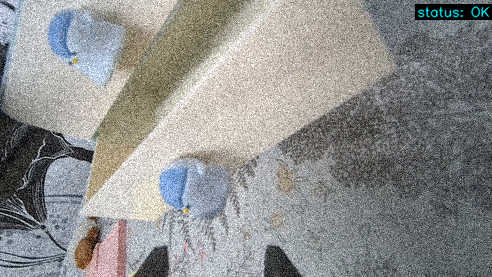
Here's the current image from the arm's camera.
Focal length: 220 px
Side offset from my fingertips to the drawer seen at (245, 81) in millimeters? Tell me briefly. 10 mm right or so.
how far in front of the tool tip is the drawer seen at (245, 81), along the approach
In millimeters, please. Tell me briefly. Estimated 18 mm.
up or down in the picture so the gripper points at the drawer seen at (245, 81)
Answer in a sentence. Move the hand up.
